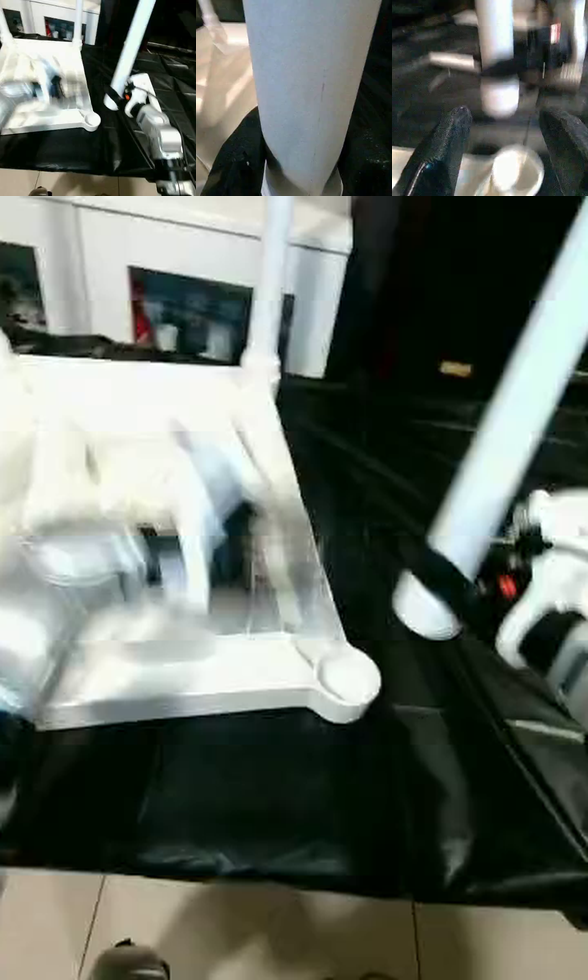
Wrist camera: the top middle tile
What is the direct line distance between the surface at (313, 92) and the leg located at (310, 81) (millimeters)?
approx. 4 mm
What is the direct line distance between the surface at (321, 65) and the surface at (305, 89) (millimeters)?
approx. 9 mm
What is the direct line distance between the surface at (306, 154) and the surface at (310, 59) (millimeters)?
approx. 38 mm
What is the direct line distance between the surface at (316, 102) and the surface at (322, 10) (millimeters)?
approx. 27 mm
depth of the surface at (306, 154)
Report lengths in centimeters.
approx. 6.4 cm
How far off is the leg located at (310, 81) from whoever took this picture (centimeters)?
approx. 5.0 cm
